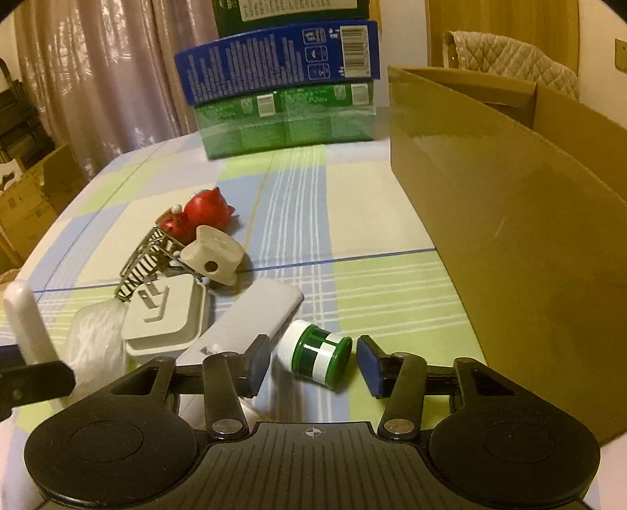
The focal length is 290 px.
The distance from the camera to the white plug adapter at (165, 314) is 180 mm.
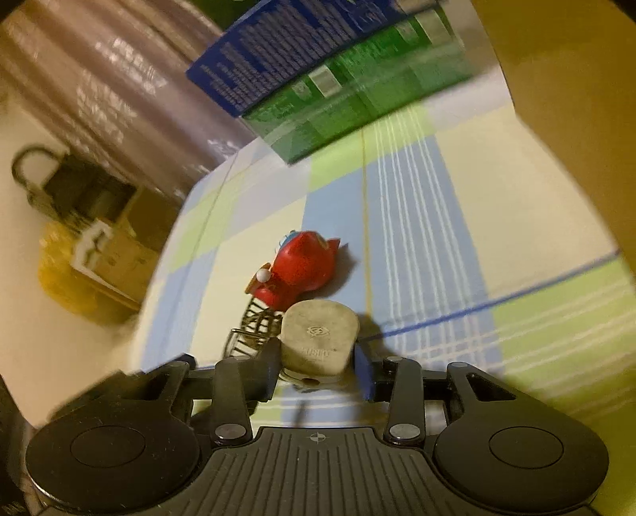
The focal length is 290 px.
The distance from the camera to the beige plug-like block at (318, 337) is 134 mm.
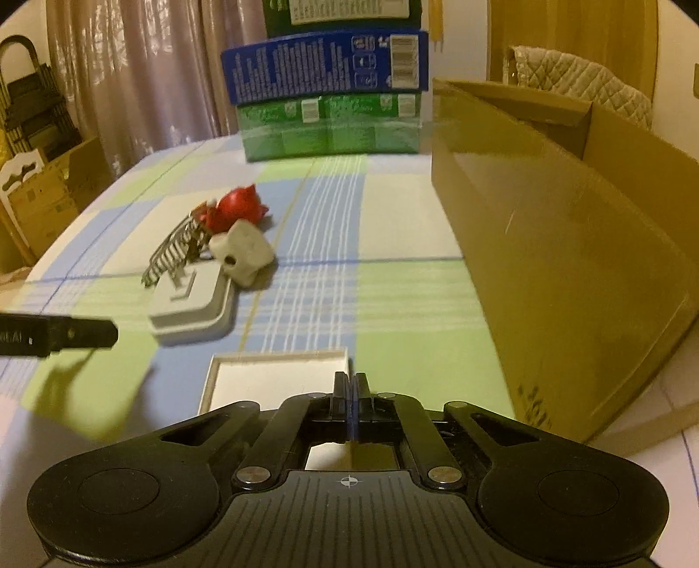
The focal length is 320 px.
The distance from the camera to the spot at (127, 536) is 33 mm.
